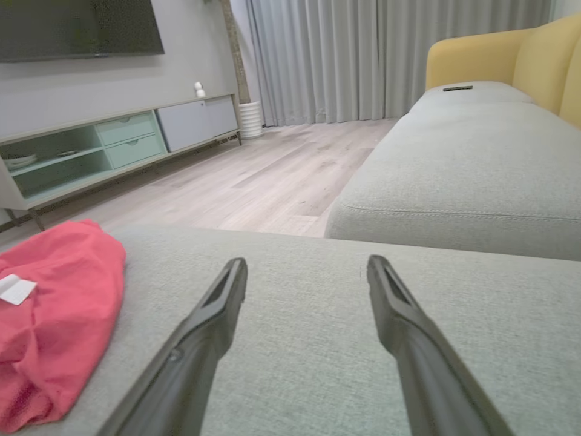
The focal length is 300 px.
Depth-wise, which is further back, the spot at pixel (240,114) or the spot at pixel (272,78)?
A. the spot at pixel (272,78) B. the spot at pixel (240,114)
A
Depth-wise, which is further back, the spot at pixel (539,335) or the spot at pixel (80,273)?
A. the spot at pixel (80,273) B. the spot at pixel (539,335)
A
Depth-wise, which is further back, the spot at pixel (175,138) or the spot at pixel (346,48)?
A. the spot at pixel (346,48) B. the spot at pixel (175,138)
A
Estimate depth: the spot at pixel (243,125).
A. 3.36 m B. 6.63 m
A
